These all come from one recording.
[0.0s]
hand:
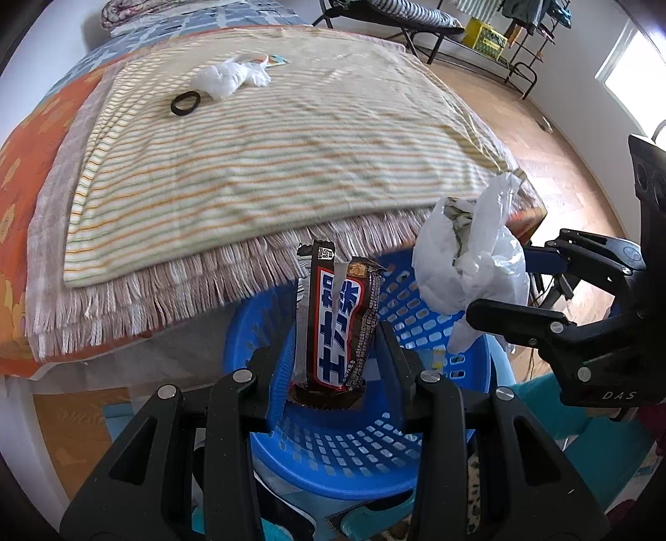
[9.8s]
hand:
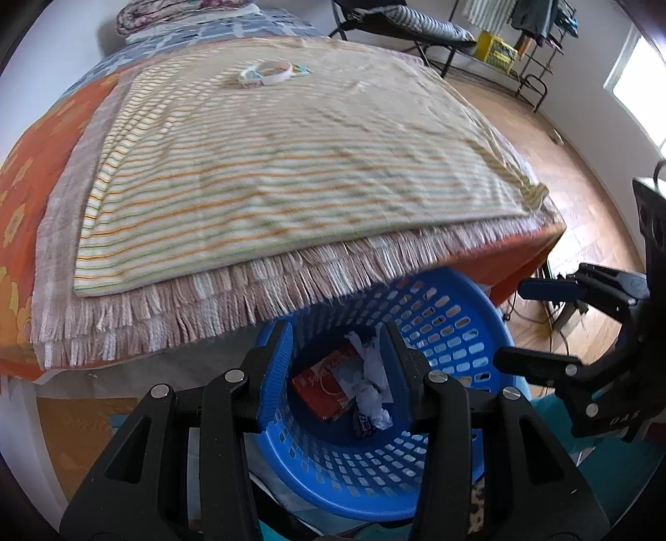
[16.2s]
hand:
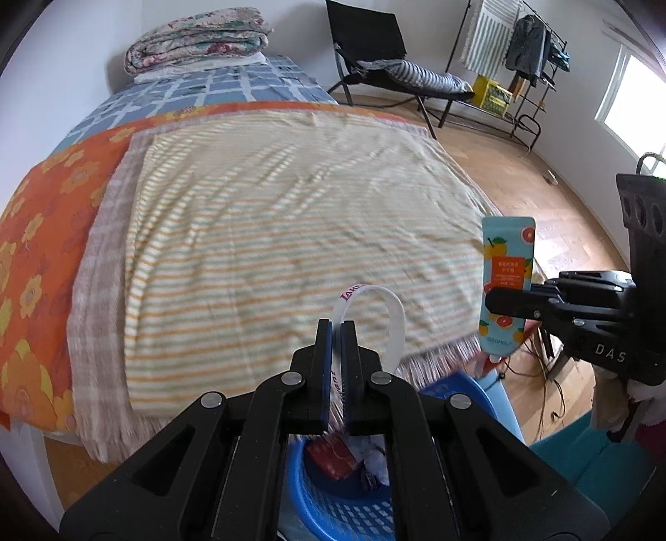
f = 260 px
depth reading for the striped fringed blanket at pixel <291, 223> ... 27 centimeters
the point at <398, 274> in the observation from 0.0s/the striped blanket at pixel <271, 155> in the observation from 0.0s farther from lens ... The point at <398, 274> in the observation from 0.0s
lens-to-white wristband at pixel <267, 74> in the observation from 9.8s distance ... 26 centimeters
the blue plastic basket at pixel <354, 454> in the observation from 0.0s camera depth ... 24 centimeters
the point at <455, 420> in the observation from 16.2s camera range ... 6 centimeters
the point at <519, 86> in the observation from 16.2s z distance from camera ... 145 centimeters
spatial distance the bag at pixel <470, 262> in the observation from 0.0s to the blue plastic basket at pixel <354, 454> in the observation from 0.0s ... 26 centimeters
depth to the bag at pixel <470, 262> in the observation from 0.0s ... 11 centimeters
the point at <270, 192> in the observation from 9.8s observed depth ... 17 centimeters
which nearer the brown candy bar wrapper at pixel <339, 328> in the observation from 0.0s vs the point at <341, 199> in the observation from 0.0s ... The brown candy bar wrapper at pixel <339, 328> in the observation from 0.0s
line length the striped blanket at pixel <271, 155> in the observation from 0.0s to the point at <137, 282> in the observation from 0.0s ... 14 centimeters
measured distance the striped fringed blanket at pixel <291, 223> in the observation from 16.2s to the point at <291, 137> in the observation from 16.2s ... 21 centimeters
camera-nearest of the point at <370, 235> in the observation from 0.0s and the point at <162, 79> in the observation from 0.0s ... The point at <370, 235> in the observation from 0.0s
